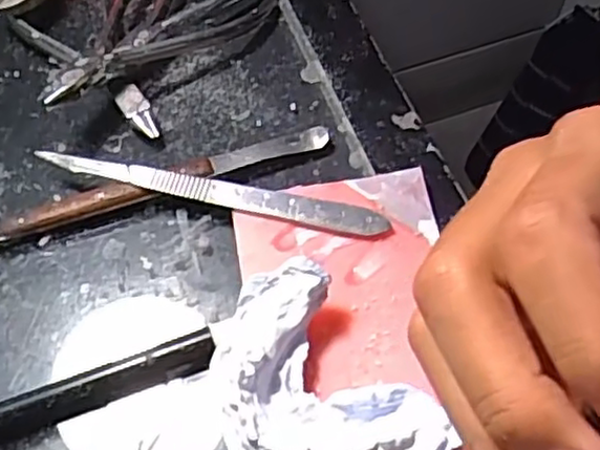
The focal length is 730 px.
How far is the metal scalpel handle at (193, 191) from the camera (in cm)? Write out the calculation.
Edge pixels: (39, 157), (391, 229)
Real size ≈ 13.9 cm
Apparent size = √((391 - 39)² + (229 - 157)²) = 359 px
Depth = focal length × real size / apparent size = 730 × 13.9 / 359 = 28.3 cm
